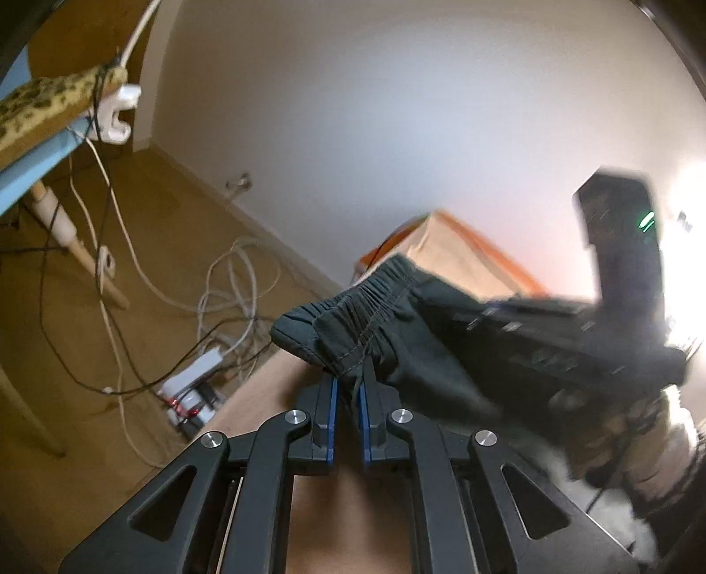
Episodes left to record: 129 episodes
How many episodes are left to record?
129 episodes
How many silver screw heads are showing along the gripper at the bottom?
four screw heads
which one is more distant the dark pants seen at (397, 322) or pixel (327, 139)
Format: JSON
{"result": "pixel (327, 139)"}
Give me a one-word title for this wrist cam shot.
Garment
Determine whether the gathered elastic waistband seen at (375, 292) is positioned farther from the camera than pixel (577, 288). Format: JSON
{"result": false}
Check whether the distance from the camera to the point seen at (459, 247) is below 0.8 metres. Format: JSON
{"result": true}
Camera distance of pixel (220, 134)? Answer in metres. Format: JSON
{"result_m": 0.671}
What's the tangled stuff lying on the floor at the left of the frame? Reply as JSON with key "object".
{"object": "cables"}
